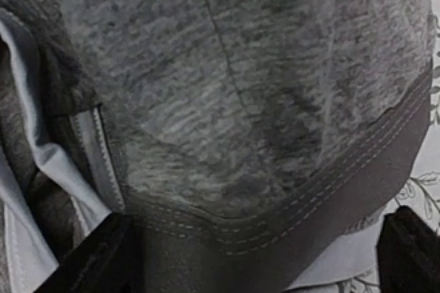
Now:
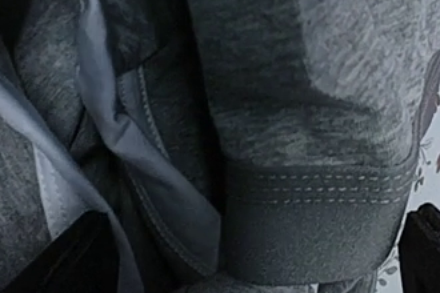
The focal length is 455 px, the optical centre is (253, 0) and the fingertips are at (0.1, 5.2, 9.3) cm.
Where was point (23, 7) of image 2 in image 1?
out of view
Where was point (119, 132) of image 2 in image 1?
[43, 156]
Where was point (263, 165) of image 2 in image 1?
[138, 192]
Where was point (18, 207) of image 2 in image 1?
out of view
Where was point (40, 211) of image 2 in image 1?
[1, 222]
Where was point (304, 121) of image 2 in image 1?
[162, 160]
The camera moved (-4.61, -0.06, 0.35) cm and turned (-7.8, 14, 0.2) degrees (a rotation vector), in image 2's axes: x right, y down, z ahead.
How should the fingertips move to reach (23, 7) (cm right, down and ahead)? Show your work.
Match in image 1: out of view, so can't triangulate
Depth ≈ 8.8 cm
Right of the camera ≈ -4.9 cm
Down from the camera ≈ 0.1 cm
Offset = (right, down, depth) - fingertips = (-4.9, 0.1, 8.8) - (0.1, 5.2, 9.3) = (-5.0, -5.1, -0.5) cm
Between the fingers? no
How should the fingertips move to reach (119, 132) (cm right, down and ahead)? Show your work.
Match in image 1: (43, 156)
Lens distortion: too large to triangulate
Depth ≈ 8.3 cm
Right of the camera ≈ -2.6 cm
Down from the camera ≈ 2.6 cm
Offset = (right, down, depth) - fingertips = (-2.6, 2.6, 8.3) - (0.1, 5.2, 9.3) = (-2.7, -2.6, -1.0) cm
Between the fingers? no
